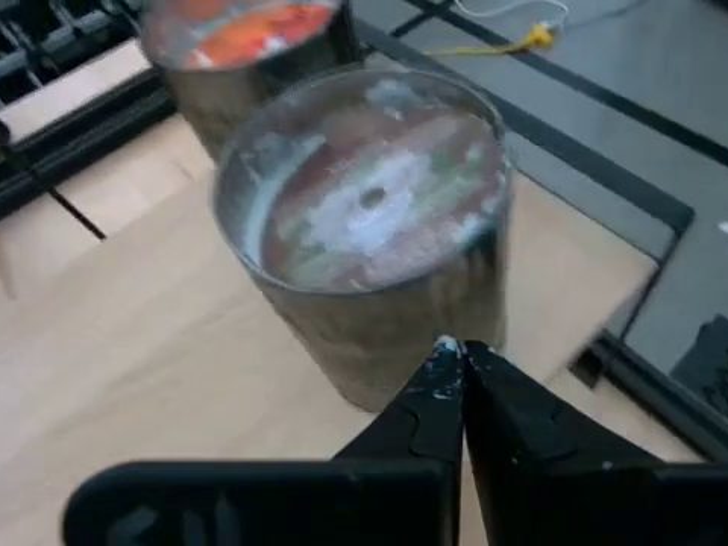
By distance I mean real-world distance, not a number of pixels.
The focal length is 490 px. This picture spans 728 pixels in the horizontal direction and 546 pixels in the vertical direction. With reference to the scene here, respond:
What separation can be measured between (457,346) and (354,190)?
0.043 meters

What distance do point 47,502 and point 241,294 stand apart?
10.1cm

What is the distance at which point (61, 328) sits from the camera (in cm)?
22.9

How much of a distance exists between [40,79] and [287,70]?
82.78 inches

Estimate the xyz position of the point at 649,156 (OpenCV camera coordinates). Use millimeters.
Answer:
(889, -362, 1437)

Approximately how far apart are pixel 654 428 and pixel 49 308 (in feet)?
1.090

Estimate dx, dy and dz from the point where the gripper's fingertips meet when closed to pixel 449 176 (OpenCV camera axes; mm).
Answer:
(-1, -41, 3)

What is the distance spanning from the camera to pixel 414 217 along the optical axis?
0.352 feet

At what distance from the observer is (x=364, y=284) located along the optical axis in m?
0.102

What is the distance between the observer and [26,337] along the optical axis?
0.754ft

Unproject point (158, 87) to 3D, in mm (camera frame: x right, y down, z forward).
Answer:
(-225, -205, 560)

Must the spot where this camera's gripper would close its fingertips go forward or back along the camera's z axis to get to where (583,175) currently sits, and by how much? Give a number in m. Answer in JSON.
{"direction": "forward", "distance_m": 0.065}

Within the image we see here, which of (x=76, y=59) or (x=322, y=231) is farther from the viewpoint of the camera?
(x=76, y=59)

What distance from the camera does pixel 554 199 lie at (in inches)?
8.18

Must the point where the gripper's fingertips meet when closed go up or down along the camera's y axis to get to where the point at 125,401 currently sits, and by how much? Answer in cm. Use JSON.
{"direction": "down", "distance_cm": 3.2}

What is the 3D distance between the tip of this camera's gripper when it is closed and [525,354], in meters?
0.078

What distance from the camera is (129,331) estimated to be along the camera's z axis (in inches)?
8.65

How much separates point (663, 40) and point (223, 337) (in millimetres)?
2079

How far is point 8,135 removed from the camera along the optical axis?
322 mm

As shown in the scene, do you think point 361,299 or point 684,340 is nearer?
point 361,299

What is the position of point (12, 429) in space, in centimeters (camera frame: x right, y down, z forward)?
(-13.8, 6.2, 20.5)

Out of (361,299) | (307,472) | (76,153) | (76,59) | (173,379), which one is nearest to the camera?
(307,472)

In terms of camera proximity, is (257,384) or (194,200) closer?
(257,384)

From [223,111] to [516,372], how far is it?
13.1 cm

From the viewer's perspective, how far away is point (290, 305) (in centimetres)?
11.0

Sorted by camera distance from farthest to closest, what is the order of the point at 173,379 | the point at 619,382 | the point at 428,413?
the point at 619,382, the point at 173,379, the point at 428,413

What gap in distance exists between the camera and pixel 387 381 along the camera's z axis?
0.451 feet
